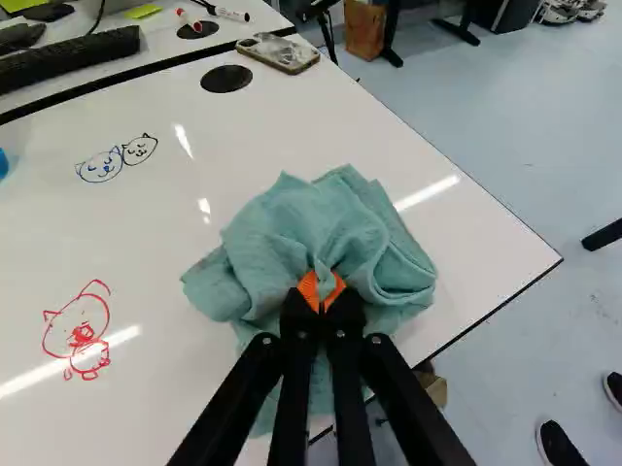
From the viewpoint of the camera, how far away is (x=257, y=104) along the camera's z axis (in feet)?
1.198

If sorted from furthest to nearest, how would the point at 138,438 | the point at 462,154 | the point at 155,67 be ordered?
the point at 462,154 > the point at 155,67 > the point at 138,438

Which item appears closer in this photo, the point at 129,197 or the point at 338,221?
the point at 338,221

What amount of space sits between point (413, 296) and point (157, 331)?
0.214m

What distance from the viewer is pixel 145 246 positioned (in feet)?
0.800

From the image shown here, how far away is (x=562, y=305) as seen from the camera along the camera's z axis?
0.969m

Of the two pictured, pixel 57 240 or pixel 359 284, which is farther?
pixel 57 240

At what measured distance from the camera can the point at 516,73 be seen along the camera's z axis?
75.11 inches

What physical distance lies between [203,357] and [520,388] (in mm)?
1127

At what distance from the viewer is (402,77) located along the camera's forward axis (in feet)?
6.084

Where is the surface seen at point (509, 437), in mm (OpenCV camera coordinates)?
(638, 660, 749)

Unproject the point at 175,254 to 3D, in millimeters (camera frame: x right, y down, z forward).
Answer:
(-149, 14, 238)

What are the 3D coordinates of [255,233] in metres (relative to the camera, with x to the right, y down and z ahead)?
(-0.043, -0.005, 0.153)

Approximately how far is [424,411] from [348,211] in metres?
0.111

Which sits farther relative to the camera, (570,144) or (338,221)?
(570,144)

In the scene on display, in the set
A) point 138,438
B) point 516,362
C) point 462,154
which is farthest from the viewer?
point 462,154

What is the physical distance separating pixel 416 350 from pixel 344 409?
0.413 ft

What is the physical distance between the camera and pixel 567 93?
1774 millimetres

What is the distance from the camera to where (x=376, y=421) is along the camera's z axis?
2.538 feet

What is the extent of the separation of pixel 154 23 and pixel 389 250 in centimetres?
76.2

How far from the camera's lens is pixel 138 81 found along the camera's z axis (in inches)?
15.94

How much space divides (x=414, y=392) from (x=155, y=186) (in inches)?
13.13

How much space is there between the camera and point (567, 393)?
803 mm
